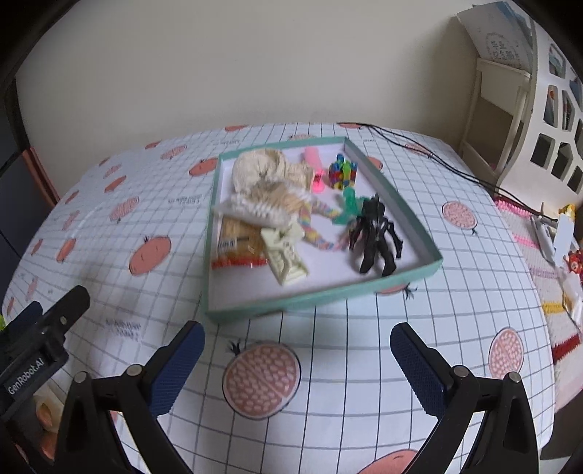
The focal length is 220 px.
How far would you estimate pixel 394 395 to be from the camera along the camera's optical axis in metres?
0.145

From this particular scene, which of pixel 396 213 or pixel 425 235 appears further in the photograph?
pixel 396 213

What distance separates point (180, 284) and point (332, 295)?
0.163m

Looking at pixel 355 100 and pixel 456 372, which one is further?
pixel 355 100

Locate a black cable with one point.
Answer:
(429,155)

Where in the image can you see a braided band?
(309, 226)

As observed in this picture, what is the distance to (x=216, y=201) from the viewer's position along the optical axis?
0.282m

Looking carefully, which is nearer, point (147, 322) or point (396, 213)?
point (147, 322)

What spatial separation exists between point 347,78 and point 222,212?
19.77 inches

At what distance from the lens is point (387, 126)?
19.93 inches

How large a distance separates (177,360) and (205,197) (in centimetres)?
29.1

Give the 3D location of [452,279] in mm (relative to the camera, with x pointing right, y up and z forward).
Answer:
(176, -25, 206)

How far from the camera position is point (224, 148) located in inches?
16.87

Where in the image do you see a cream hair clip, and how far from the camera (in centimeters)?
(286, 257), 19.1 centimeters

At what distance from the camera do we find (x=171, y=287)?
221 millimetres

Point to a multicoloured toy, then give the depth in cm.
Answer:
(342,171), 27.6 cm

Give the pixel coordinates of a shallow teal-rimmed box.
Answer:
[431, 263]

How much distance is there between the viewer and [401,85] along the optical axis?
0.406 meters

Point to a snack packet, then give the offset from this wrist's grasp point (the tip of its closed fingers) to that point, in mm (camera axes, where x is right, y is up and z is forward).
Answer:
(237,241), offset (-59, 52, 88)

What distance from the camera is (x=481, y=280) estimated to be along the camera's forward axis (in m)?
0.200

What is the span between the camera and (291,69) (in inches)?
16.67

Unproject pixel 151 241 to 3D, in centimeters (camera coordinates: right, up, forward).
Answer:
(-20.3, 2.2, 26.9)

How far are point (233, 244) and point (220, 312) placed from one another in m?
0.071
